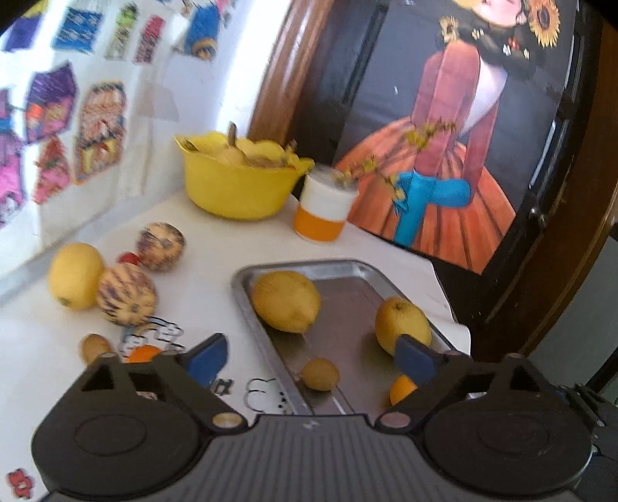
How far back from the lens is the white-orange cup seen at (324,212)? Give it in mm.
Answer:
413 millimeters
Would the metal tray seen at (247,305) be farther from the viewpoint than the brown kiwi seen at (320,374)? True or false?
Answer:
True
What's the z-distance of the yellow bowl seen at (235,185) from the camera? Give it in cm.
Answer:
35.7 centimeters
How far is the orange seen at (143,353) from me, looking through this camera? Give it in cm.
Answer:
16.4 centimeters
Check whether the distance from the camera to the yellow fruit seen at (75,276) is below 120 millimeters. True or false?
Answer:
False
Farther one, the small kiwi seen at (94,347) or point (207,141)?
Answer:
Point (207,141)
